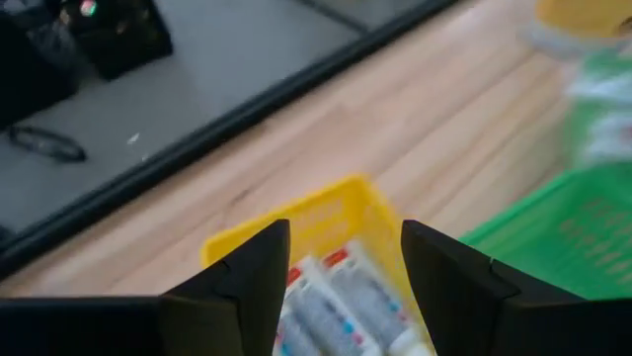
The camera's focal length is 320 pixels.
lateral correction for the yellow bin at (x=326, y=214) (centimeters; use signs: + is right): -0.5
the yellow bin at (x=326, y=214) along-axis offset from fingertips (centimeters): 10.3
